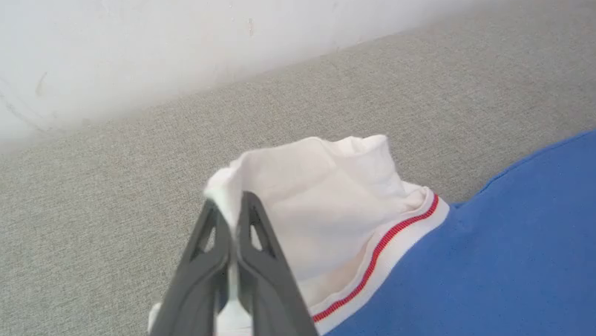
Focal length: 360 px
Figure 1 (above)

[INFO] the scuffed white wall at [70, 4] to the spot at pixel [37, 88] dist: 0.10 metres
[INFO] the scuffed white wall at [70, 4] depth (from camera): 0.30 metres
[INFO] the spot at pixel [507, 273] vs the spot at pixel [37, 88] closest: the spot at pixel [507, 273]
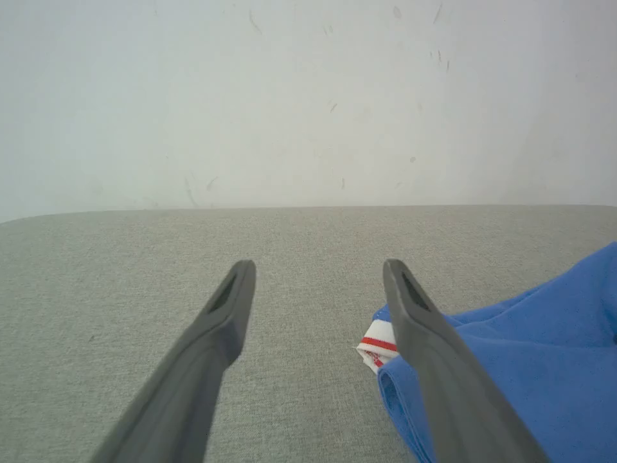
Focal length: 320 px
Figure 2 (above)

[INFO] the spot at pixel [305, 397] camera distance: 0.19 metres
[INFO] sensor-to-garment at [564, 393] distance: 0.18 metres
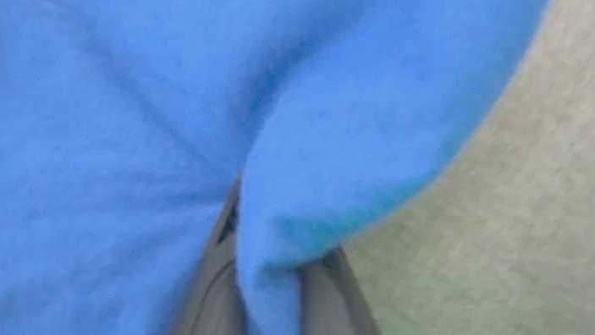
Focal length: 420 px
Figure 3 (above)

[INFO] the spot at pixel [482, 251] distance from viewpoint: 0.11 metres
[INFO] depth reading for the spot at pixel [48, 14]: 0.11 metres
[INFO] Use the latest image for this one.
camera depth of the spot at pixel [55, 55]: 0.11 metres
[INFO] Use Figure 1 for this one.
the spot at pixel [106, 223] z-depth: 0.22 metres
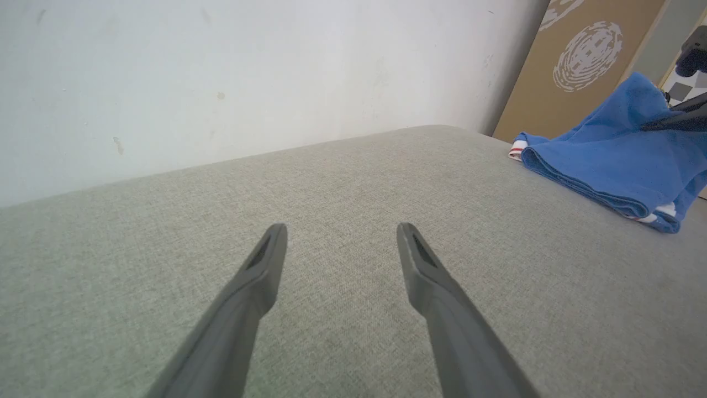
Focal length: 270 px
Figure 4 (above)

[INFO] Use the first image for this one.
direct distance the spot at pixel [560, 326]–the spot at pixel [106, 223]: 0.26 metres
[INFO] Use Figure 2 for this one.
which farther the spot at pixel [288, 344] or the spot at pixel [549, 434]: the spot at pixel [288, 344]
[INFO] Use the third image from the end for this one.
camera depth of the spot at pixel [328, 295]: 0.27 metres
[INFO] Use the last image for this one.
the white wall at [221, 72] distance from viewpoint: 0.34 metres
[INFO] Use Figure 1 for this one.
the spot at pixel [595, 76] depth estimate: 0.34 metres
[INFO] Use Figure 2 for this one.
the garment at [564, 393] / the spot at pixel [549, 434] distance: 0.04 metres
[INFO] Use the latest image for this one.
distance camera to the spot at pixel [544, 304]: 0.16 metres
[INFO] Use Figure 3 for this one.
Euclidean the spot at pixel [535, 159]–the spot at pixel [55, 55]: 0.14 metres
